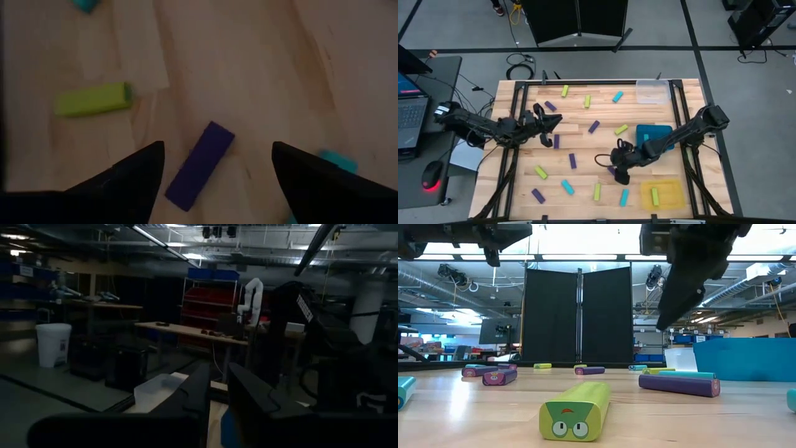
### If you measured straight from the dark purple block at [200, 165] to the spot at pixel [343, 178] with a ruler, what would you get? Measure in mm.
about 116 mm

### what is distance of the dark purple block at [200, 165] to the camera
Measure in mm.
about 169 mm

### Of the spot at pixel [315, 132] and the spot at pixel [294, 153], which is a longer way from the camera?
the spot at pixel [315, 132]

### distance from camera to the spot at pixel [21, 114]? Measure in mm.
about 223 mm

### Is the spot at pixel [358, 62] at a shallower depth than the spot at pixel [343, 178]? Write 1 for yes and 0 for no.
0

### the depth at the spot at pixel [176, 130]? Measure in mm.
about 192 mm

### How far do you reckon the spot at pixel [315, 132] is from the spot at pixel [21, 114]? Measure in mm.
about 302 mm

